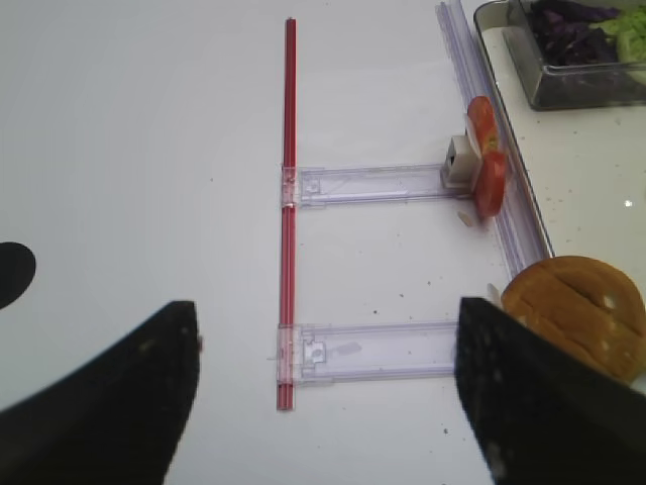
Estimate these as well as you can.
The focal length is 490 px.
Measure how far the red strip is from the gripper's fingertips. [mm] 235
